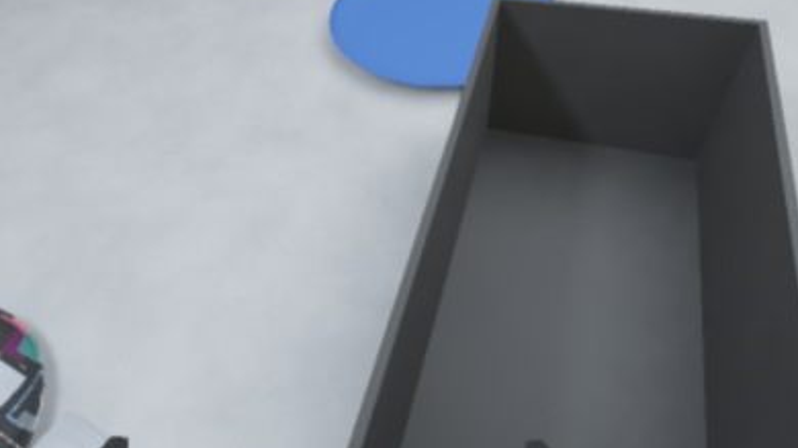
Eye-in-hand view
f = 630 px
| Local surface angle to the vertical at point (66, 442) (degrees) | 90 degrees |
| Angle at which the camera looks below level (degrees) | 52 degrees |
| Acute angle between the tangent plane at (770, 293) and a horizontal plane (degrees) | 90 degrees |
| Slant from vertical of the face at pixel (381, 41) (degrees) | 90 degrees |
